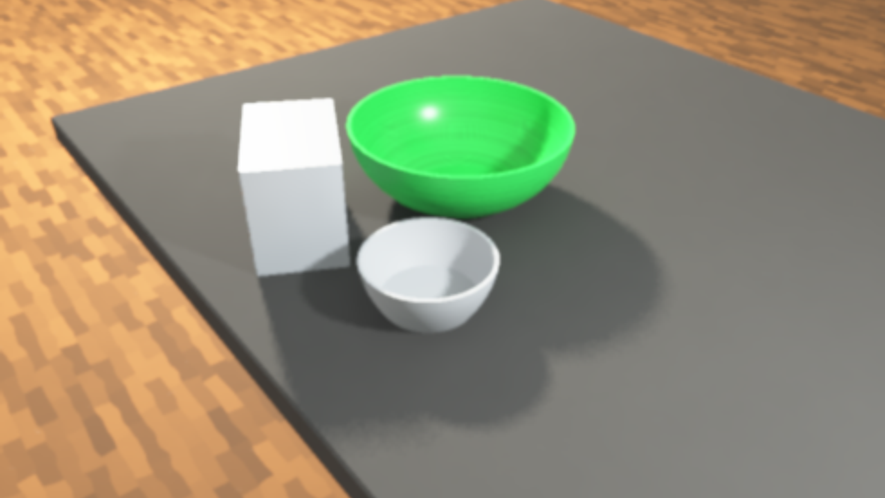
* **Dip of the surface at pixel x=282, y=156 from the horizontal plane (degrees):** 0 deg
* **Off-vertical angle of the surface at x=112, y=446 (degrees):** 90 deg
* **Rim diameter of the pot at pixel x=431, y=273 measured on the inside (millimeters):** 96 mm
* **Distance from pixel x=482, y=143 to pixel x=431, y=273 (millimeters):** 202 mm
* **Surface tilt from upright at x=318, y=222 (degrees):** 0 deg
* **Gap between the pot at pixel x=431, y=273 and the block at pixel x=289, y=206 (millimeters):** 26 mm
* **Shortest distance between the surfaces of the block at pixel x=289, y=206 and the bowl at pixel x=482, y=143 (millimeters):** 10 mm
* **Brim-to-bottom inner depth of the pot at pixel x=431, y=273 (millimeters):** 35 mm
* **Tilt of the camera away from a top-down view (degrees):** 54 deg
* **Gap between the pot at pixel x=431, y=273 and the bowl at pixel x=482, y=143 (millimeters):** 20 mm
